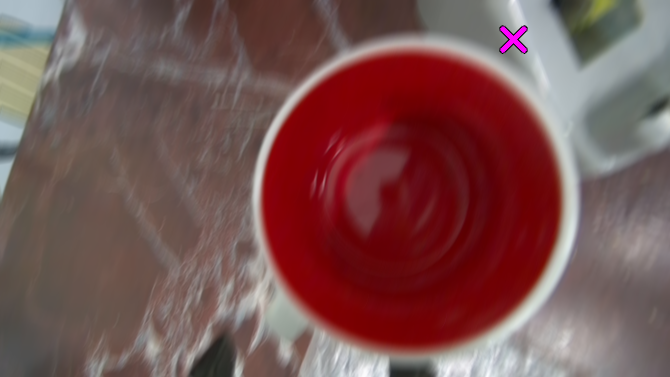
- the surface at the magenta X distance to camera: 10.2 centimetres.
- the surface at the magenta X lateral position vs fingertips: 7.7 centimetres to the right.
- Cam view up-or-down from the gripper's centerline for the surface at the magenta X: Up.
